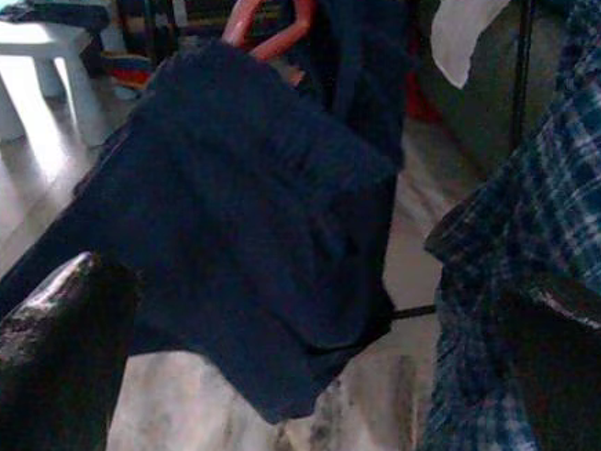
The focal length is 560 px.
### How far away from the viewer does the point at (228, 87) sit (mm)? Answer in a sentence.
The distance between the camera and the point at (228, 87) comes out to 244 mm.

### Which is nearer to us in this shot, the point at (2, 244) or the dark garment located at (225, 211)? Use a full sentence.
In the depth comparison of the point at (2, 244) and the dark garment located at (225, 211), the closer one is the dark garment located at (225, 211).

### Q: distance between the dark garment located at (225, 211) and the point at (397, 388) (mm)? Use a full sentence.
Between the dark garment located at (225, 211) and the point at (397, 388), the distance is 789 mm.

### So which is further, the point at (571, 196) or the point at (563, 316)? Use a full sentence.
Seen from the camera, of the point at (571, 196) and the point at (563, 316) the further one is the point at (571, 196).

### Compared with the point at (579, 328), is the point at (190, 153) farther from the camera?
Yes

